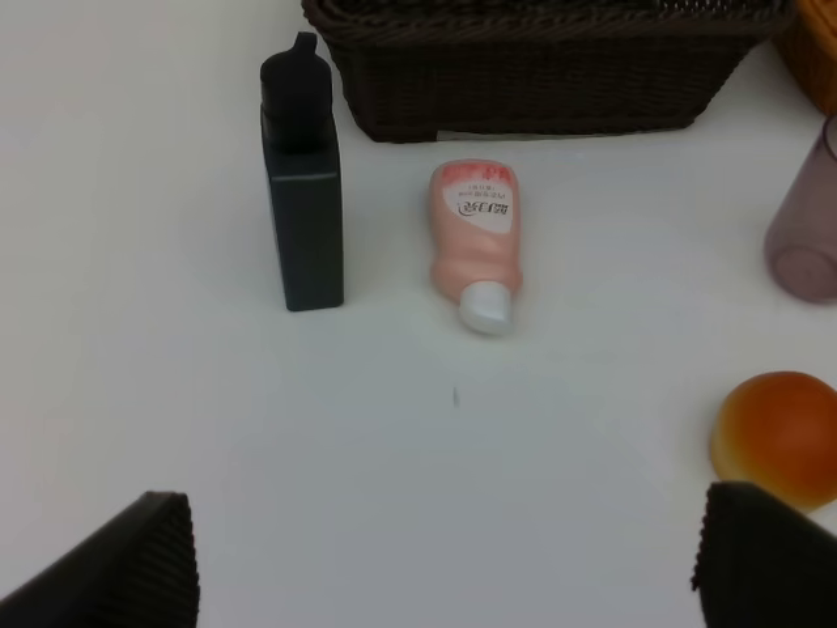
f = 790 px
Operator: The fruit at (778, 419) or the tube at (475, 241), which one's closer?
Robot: The fruit.
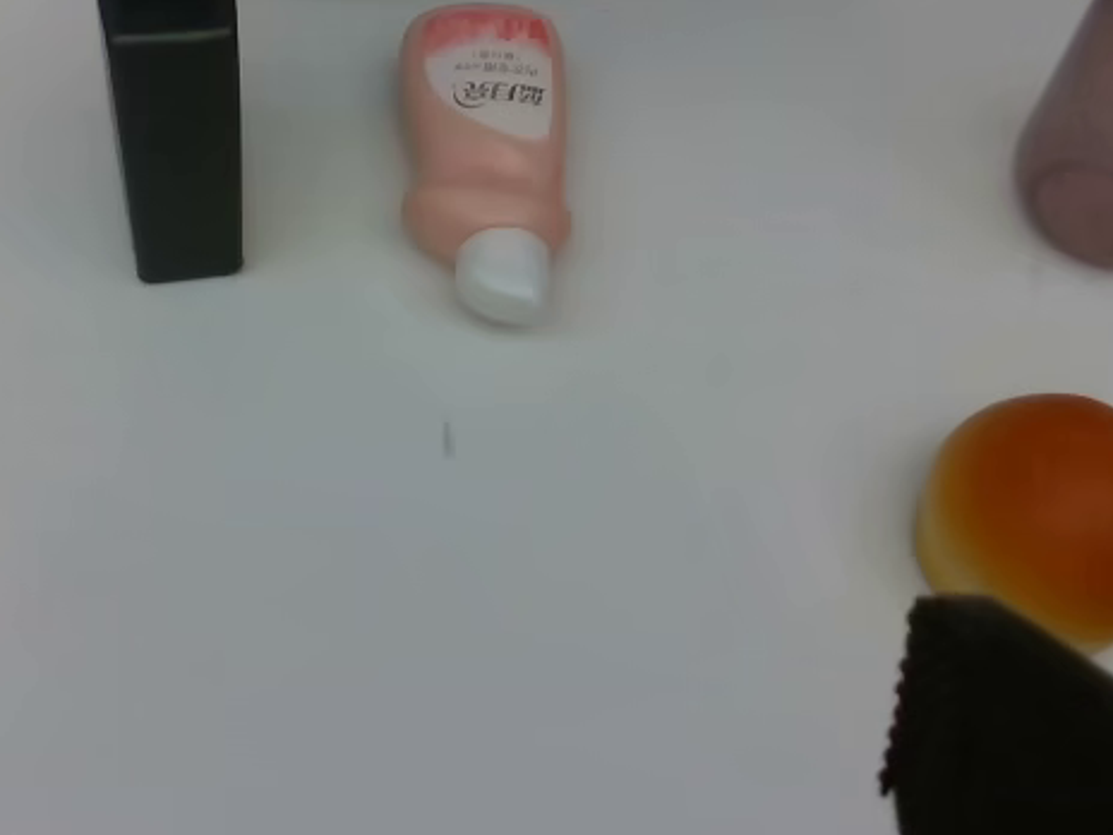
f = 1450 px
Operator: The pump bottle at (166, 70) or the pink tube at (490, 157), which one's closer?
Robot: The pump bottle.
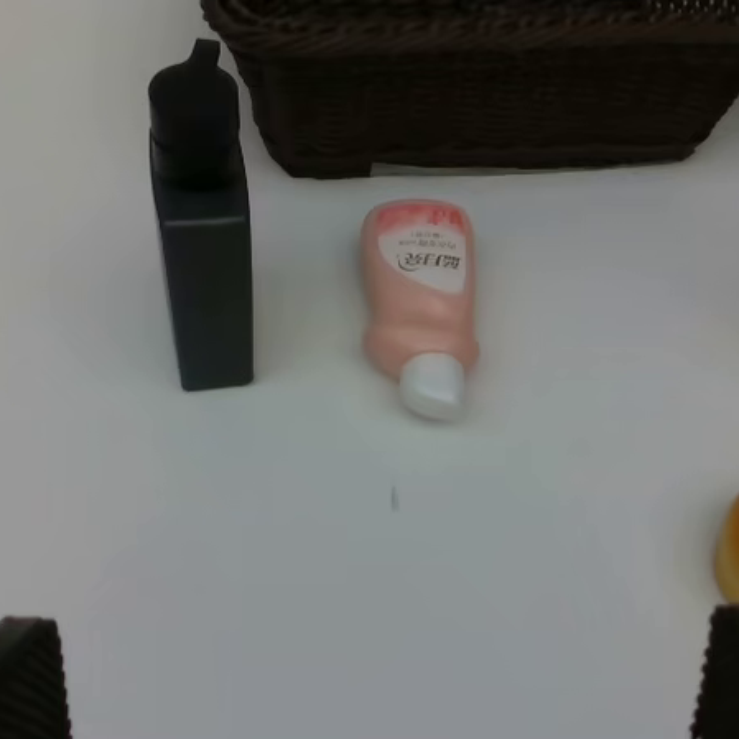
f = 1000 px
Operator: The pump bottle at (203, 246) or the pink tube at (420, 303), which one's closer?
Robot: The pump bottle.
